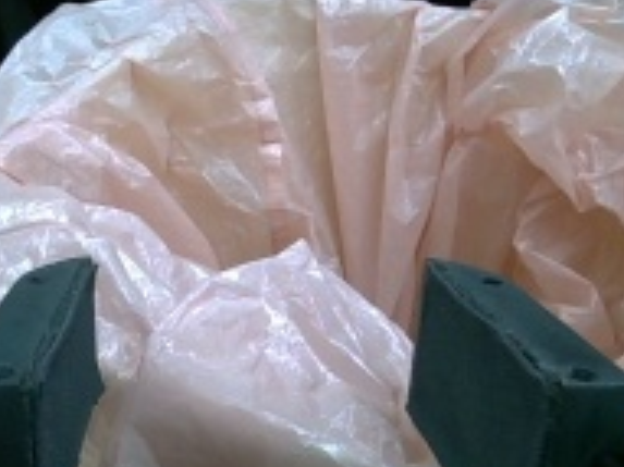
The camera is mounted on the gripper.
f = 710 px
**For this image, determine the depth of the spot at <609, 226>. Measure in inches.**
Approximately 8.5in.

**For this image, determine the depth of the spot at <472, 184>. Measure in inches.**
Approximately 9.2in.

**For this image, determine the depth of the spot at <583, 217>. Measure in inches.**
Approximately 8.7in.

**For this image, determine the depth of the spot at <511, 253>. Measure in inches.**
Approximately 9.5in.

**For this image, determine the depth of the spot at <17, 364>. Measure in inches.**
Approximately 2.7in.

